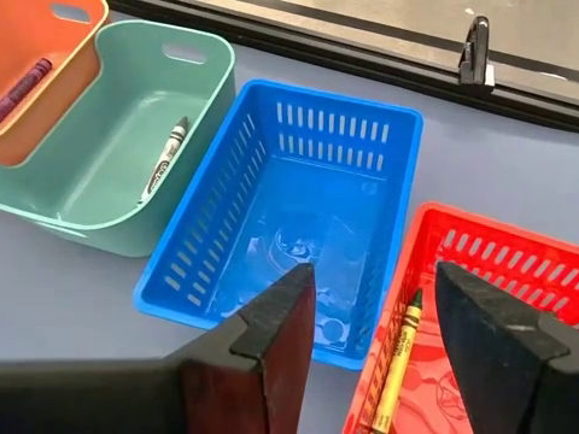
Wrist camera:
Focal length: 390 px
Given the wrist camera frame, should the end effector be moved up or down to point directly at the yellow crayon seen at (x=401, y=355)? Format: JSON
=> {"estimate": "down"}
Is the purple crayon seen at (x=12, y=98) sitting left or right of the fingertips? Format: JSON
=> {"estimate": "left"}
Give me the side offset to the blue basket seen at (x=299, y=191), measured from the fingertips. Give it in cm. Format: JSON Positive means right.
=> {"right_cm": -4.1}
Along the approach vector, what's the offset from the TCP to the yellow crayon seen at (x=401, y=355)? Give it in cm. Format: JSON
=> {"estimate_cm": 7.3}
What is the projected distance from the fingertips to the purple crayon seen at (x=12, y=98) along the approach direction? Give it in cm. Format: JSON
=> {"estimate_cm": 21.0}
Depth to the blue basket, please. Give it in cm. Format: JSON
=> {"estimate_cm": 26.9}
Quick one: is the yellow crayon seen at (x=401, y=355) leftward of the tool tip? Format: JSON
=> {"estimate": false}
